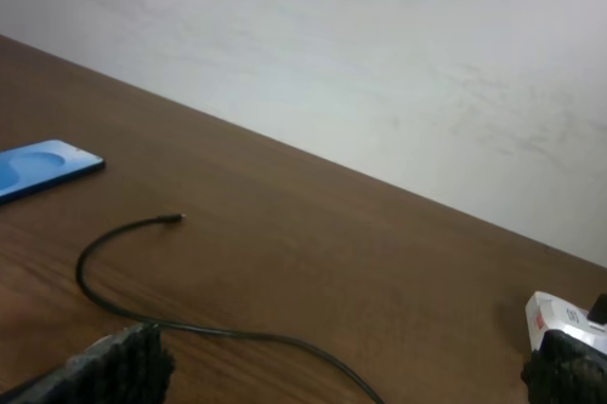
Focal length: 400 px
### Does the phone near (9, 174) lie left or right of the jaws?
Left

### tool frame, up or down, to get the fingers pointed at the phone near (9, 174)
Down

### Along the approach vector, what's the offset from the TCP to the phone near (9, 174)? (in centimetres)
28.2 centimetres

